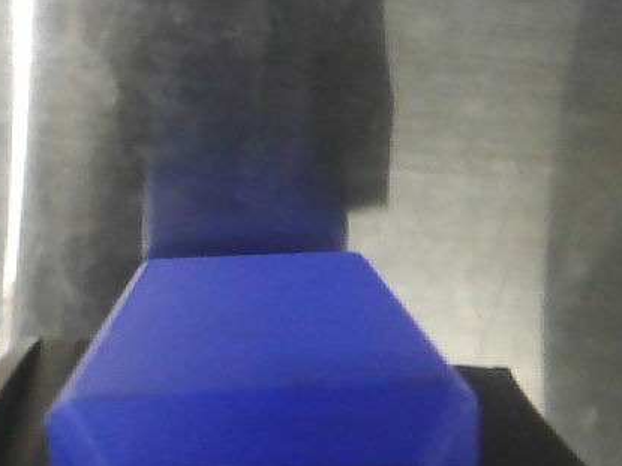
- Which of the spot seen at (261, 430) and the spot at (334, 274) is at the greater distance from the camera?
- The spot at (334, 274)
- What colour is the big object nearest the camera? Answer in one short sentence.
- The big object nearest the camera is blue.
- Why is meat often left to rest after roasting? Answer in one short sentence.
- Resting helps the meat keep its juices when it is cut.
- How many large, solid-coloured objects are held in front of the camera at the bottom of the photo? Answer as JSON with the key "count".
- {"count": 1}
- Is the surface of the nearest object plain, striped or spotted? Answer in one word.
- Plain
